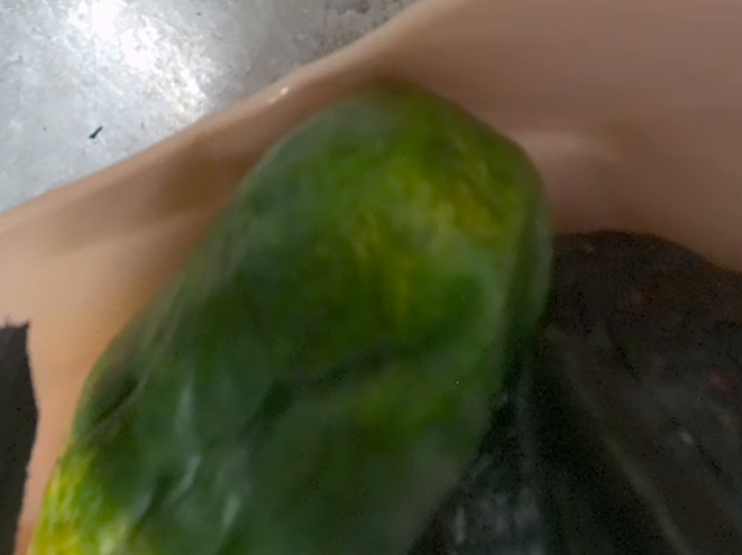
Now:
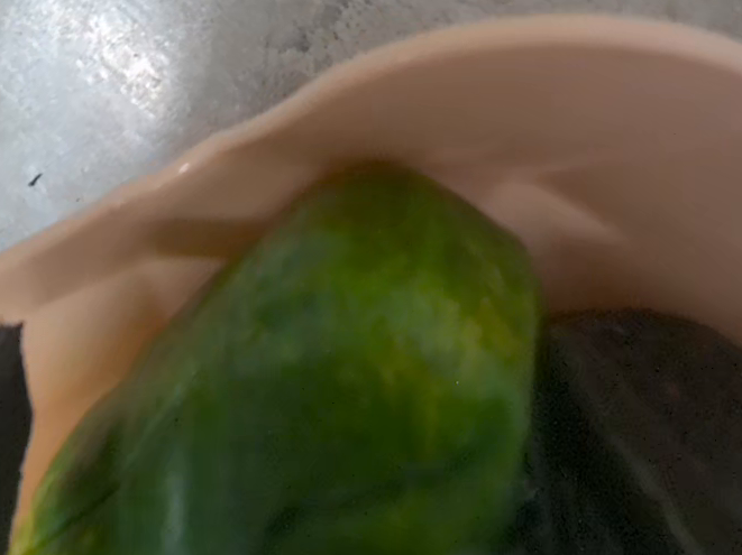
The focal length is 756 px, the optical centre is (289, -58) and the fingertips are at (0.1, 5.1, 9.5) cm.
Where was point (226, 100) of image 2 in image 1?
[285, 59]
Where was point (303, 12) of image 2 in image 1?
out of view
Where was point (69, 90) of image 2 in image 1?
[132, 46]
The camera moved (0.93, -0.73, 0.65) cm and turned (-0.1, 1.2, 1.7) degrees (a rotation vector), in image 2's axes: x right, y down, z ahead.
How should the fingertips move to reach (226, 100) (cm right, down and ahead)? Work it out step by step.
In image 1: (285, 59)
Lens distortion: small
Corrected for the turn = (285, 59) rotated by (0.1, -1.2, -1.7) degrees = (273, 58)
Shift in x = 273 − 226 = 47 px
Pixels from centre = 273 − 289 = -16 px
Depth = (focal length × move right − pixels from centre × move ahead) / shift = (756 × 0.93 − (-16) × 0.65) / 47 = (703.08 − (-10.4)) / 47 = 713.48 / 47 = 15.2 cm
Right of the camera ≈ -1.3 cm
Down from the camera ≈ 3.0 cm
From the fingertips = (right, down, depth) − fingertips = (-1.3, 3.0, 15.2) − (0.1, 5.1, 9.5) = (-1.4, -2.1, 5.7) cm
Between the fingers? no
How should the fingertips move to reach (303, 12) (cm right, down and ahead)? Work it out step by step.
In image 1: out of view, so can't triangulate
Depth ≈ 14.6 cm
Right of the camera = (x − centre x) × depth / focal length = (303 − 289) × 14.6 / 756 = 0.3 cm
Down from the camera = (y − centre y) × depth / focal length = (12 − (-58)) × 14.6 / 756 = 1.4 cm
From the fingertips = (right, down, depth) − fingertips = (0.3, 1.4, 14.6) − (0.1, 5.1, 9.5) = (0.2, -3.7, 5.1) cm
Between the fingers? no
